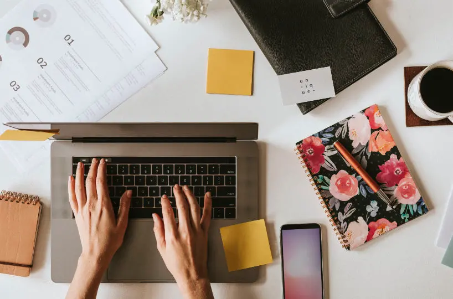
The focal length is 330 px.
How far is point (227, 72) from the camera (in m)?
0.75
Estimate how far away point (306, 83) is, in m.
0.72
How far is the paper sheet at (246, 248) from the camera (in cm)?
73.9
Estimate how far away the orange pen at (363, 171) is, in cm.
72.9
